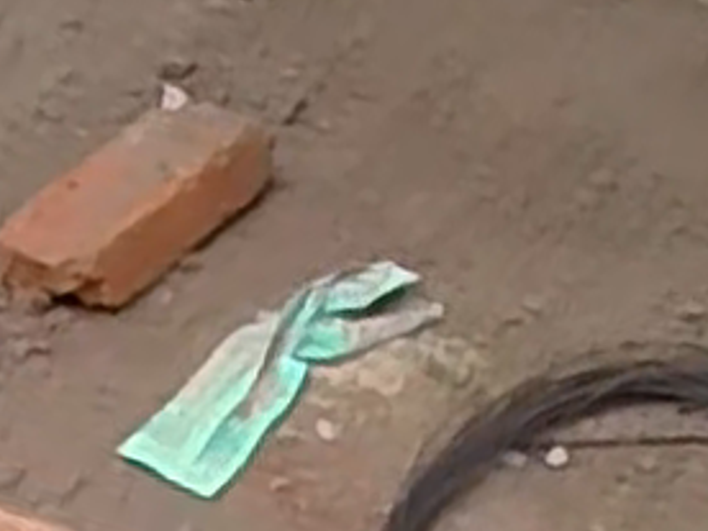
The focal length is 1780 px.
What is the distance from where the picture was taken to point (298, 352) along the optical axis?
3.361ft

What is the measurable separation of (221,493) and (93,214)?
0.677 ft

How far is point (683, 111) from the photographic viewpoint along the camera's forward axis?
3.920ft

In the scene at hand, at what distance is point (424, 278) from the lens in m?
1.086

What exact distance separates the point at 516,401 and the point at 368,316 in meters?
0.130

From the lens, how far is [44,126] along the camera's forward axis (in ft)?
4.074

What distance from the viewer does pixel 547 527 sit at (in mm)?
928

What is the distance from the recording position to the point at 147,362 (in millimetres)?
1043

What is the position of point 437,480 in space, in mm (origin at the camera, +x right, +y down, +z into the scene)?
(43, 112, 922)

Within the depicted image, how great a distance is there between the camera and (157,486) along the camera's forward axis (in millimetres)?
974

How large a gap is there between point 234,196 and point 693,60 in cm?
34.5

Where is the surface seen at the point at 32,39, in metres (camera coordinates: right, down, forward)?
(-0.228, -0.160, 1.314)

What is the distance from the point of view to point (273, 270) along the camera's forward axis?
3.589ft

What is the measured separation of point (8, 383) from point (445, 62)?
1.286ft

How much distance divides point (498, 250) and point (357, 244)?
0.288 ft

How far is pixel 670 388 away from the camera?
3.165ft

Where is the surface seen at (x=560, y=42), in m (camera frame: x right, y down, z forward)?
(0.146, -0.158, 1.266)

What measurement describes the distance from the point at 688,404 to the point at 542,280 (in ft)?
0.489
